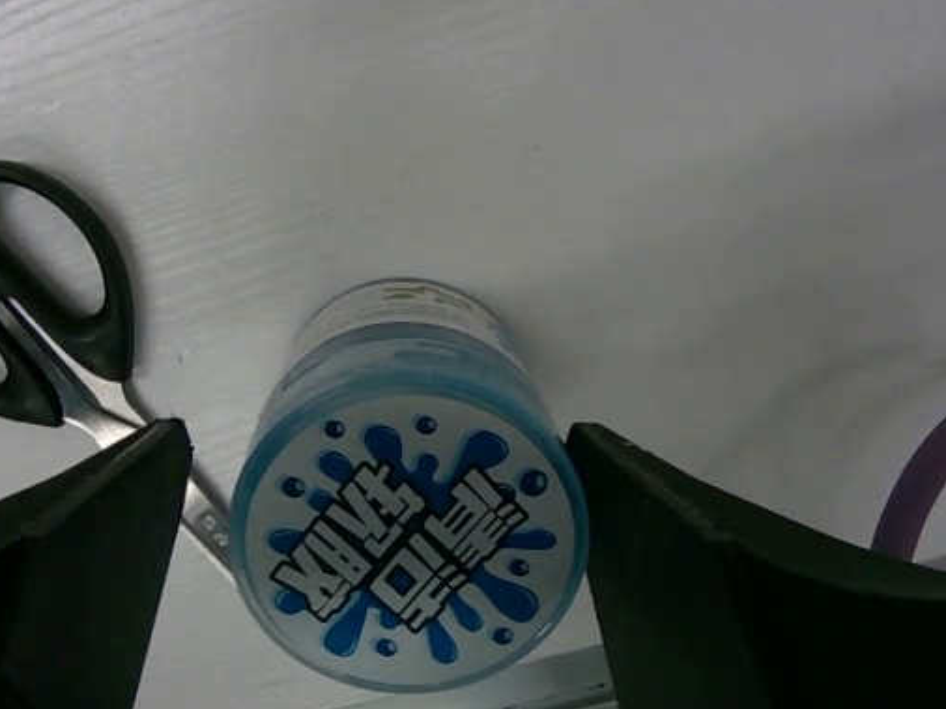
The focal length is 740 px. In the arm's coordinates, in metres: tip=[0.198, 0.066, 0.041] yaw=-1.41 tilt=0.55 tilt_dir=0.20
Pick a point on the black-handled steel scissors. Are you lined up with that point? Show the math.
Black-handled steel scissors: at (6, 302)
Where the gripper would land: (373, 438)
Offset right in the image ≈ -0.092 m
Offset up in the image ≈ 0.019 m
Image right, in the arm's axes = (cos(yaw), sin(yaw)) = (cos(-1.41), sin(-1.41)) = (0.160, -0.987)
Image up, in the arm's axes = (-sin(yaw), cos(yaw)) = (0.987, 0.160)
Move = offset right × image right + offset up × image up = -0.092 × (0.160, -0.987) + 0.019 × (0.987, 0.160) = (0.004, 0.094) m
Goal = tip + move = (0.198, 0.066) + (0.004, 0.094) = (0.202, 0.160) m
Distance to move = √(0.004² + 0.094²) = 0.094 m
Lined up (within 0.02 m)? 0.094 ≥ 0.02, so no
